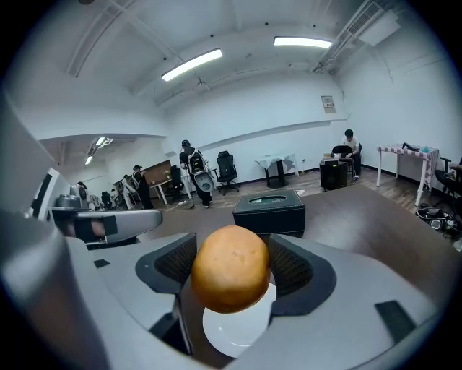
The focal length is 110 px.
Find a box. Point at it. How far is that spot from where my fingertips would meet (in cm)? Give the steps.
Where the fingertips would meet: pixel (224, 232), depth ≈ 10.7 cm
Box: pixel (268, 211), depth ≈ 29.5 cm
Ahead = object depth - fingertip depth = 29.5 - 10.7 = 18.8 cm
Right of the fingertips ≈ 11.0 cm
Down from the fingertips ≈ 3.5 cm
Distance = sqrt(ahead^2 + right^2 + down^2) = sqrt(18.8^2 + 11.0^2 + 3.5^2) = 22.1 cm
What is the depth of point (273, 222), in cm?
30.0
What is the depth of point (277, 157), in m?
2.25
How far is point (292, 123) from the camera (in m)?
2.75
